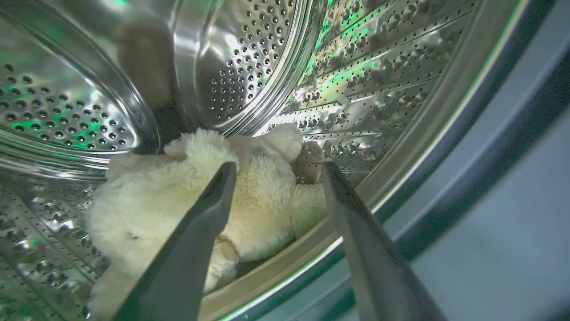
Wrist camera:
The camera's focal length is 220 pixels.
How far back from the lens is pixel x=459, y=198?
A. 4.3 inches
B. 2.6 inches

A

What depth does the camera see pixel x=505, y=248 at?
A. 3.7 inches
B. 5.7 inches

A

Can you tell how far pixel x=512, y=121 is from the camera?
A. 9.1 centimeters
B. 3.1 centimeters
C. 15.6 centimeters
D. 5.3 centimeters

A

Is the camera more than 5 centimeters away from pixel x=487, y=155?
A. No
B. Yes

B

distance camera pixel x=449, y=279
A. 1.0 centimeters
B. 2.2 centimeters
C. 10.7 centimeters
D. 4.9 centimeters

C

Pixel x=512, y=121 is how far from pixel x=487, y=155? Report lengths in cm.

1.8 centimeters

